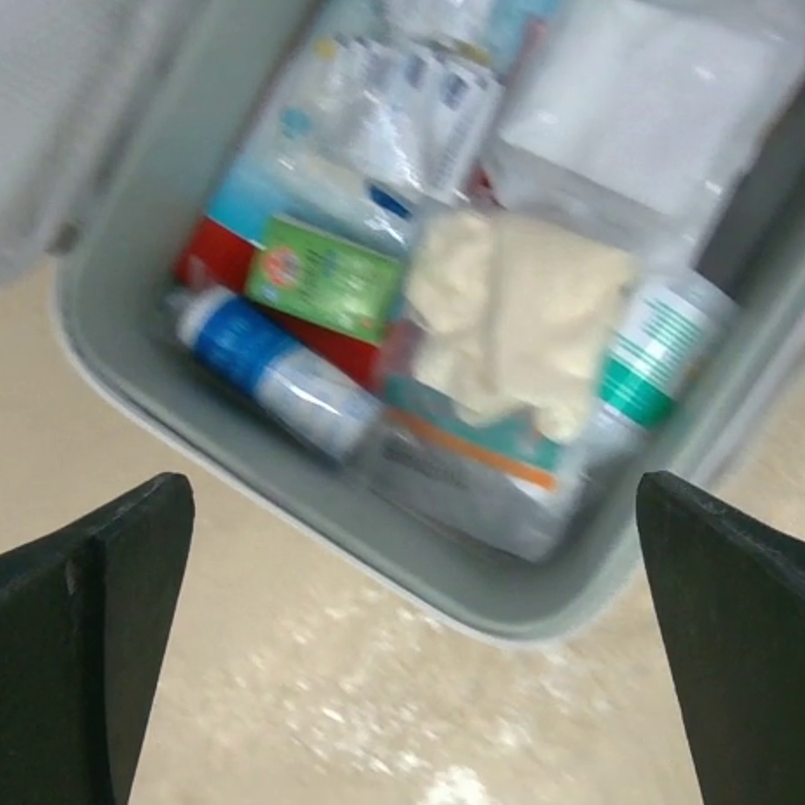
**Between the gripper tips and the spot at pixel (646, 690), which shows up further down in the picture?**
The spot at pixel (646, 690).

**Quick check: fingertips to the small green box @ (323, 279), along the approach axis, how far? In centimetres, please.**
14.3 cm.

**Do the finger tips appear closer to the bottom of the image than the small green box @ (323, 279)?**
Yes.

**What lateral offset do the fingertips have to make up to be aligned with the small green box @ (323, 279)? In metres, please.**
0.037 m left.

